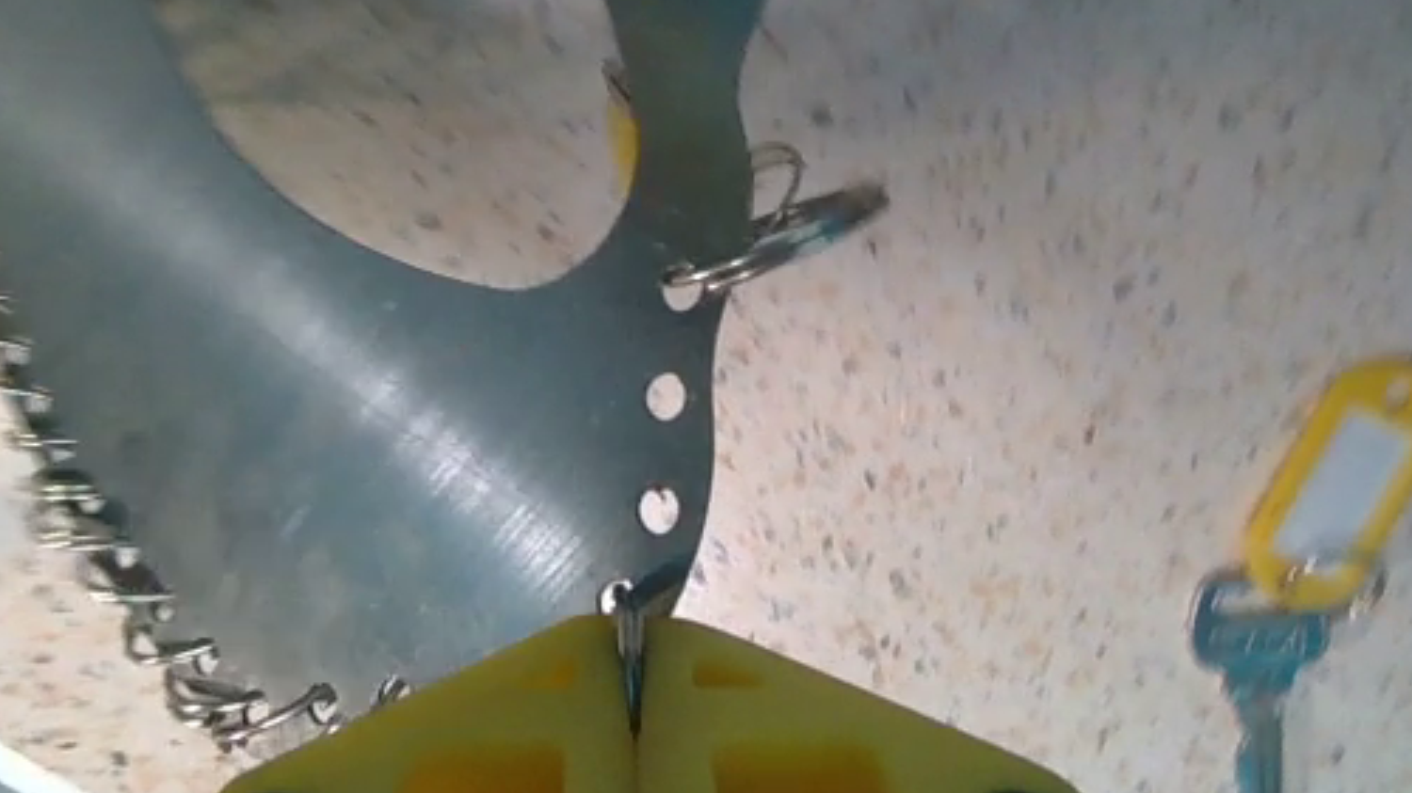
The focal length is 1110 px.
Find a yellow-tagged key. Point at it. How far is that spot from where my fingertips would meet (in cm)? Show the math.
Where the fingertips would meet: at (639, 675), depth ≈ 9.3 cm
Yellow-tagged key: at (1348, 478), depth ≈ 19.9 cm
Forward = object depth − fingertip depth = 19.9 − 9.3 = 10.6 cm
Right of the fingertips ≈ 13.1 cm
Down from the fingertips ≈ 0.4 cm
Total distance = √(forward² + right² + down²) = √(10.6² + 13.1² + 0.4²) = 16.9 cm
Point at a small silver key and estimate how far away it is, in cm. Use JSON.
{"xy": [1255, 642], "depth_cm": 20.6}
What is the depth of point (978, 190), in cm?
19.3
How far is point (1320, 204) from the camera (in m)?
0.193
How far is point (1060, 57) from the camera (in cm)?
18.9
